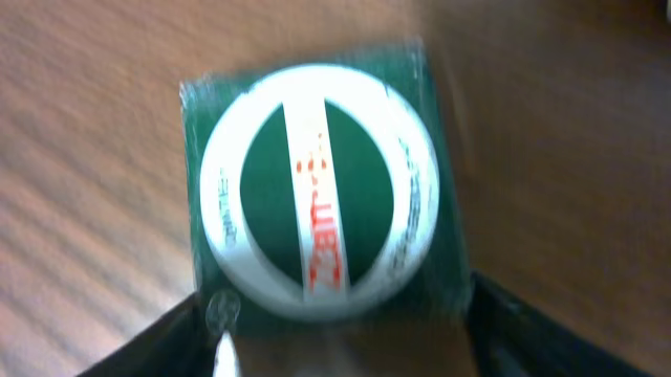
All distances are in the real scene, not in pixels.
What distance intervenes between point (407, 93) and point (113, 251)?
0.098 meters

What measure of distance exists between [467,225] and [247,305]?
2.50 inches

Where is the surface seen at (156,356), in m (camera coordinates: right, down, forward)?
(-0.034, 0.033, 0.065)

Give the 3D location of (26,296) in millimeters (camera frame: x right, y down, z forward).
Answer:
(-95, 34, 104)

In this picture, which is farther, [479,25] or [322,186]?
[479,25]

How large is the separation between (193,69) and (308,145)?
0.187 ft

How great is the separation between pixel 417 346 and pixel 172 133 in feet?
0.317

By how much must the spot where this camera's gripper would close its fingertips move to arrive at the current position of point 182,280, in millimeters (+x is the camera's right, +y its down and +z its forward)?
(-45, -7, 7)

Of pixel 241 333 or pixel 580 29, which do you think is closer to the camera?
pixel 241 333

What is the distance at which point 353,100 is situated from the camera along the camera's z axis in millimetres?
76

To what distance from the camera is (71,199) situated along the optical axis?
0.348ft

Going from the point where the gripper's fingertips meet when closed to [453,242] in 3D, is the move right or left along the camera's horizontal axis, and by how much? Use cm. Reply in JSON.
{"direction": "right", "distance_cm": 2.7}

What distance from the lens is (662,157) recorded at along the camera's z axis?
0.312 feet

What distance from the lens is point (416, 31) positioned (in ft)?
0.338

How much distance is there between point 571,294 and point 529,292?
0.037 feet

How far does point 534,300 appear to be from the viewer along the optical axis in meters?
0.095

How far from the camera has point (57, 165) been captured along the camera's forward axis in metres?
0.107

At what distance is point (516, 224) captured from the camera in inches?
3.80

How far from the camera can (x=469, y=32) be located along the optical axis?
102mm

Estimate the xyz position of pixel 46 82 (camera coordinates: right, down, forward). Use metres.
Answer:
(-0.094, -0.034, 0.110)

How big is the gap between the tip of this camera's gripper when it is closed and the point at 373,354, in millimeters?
17

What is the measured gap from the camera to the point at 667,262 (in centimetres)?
9.3

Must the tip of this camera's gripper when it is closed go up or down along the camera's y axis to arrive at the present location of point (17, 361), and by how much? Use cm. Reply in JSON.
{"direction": "down", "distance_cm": 1.8}

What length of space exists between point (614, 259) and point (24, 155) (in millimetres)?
181

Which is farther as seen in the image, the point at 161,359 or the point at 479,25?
the point at 479,25
